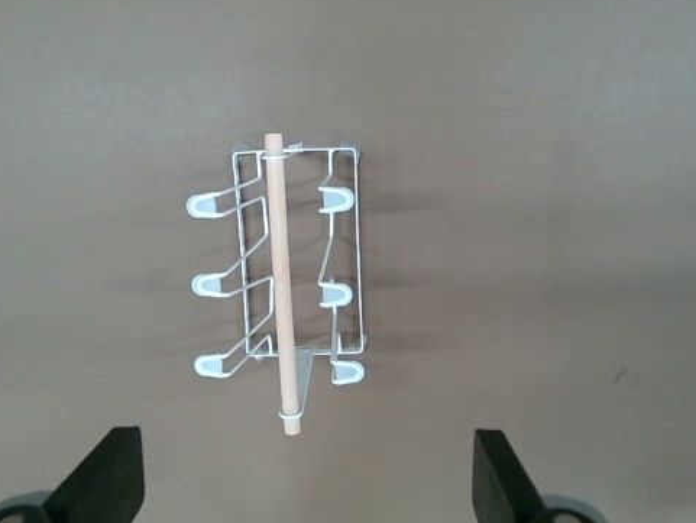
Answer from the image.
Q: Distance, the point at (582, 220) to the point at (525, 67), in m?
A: About 0.175 m, straight-line.
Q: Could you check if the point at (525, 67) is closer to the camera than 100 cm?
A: Yes
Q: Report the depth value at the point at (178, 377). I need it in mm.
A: The camera is 654 mm from the point at (178, 377).
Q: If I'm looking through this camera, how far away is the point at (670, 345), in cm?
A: Depth: 63.6 cm.
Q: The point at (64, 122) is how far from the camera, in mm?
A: It's 597 mm away.
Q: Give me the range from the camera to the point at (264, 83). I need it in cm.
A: The point at (264, 83) sits about 58.6 cm away.
